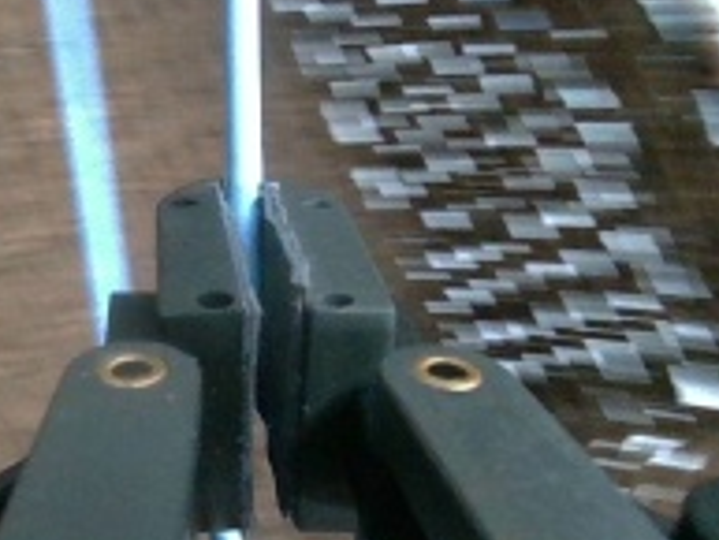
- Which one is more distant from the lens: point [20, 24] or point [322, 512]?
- Point [20, 24]
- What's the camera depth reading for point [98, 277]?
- 20.6 centimetres
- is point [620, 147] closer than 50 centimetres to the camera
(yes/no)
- Yes
